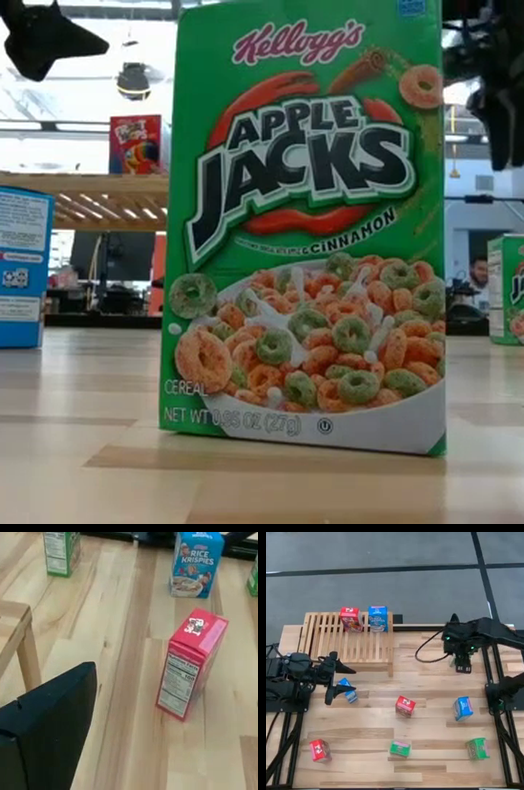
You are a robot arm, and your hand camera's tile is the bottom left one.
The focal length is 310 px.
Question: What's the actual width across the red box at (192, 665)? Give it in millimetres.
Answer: Approx. 45 millimetres.

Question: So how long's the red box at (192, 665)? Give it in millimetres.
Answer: Approx. 134 millimetres.

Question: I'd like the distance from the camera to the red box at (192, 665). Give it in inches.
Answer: Approx. 12.7 inches.

